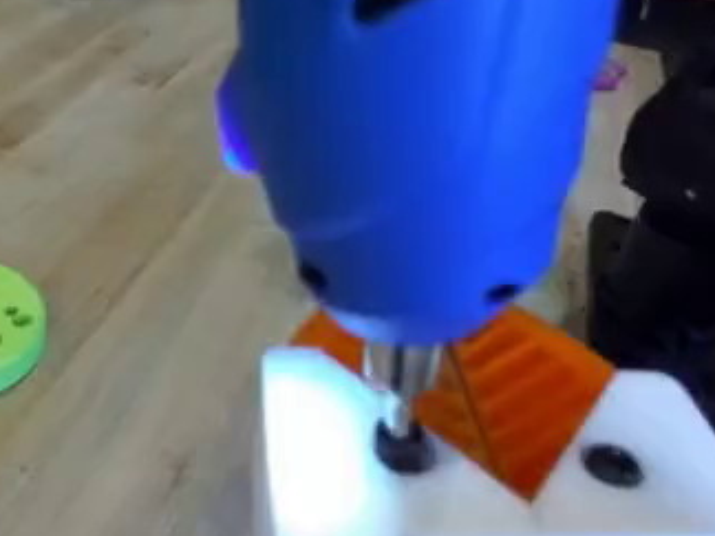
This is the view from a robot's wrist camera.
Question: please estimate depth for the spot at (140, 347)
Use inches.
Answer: 15.7 inches

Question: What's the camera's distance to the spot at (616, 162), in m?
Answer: 0.679 metres

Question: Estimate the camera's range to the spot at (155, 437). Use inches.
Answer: 14.0 inches

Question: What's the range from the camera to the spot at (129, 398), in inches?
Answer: 14.6 inches

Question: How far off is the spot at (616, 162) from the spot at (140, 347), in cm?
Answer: 43.8 centimetres

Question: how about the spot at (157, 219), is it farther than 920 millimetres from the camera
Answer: No

